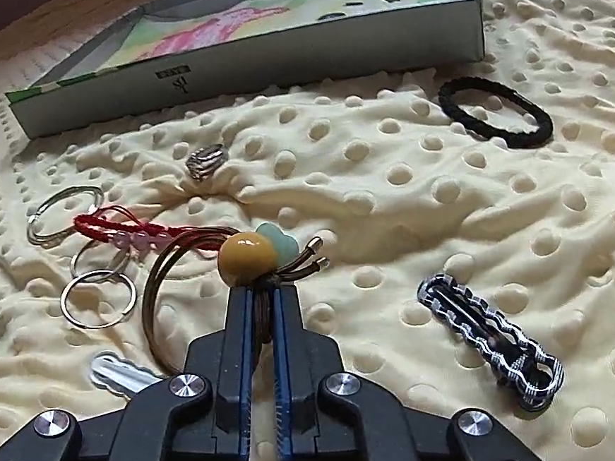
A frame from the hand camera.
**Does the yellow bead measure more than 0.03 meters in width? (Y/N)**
N.

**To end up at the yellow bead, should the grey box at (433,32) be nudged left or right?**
Left.

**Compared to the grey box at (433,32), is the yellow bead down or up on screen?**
Down.

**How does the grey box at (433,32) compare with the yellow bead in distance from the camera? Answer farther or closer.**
Farther.

